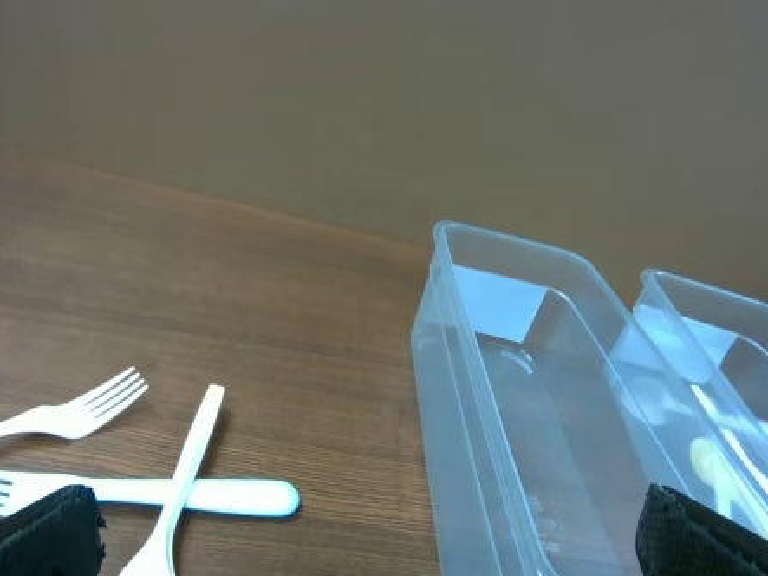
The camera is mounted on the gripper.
> Is the gripper to the left or right of the forks at <129, 490> in the image?
right
> In the photo, does the forks at <129, 490> lie right or left of the empty container at <427, 347>?
left
> To get the forks at <129, 490> over to the empty container at <427, 347>, would it have to move closer to the camera or farther from the camera?
farther
> Tell me whether the forks at <129, 490> needs to go down or up in the image to reach the empty container at <427, 347>.
up
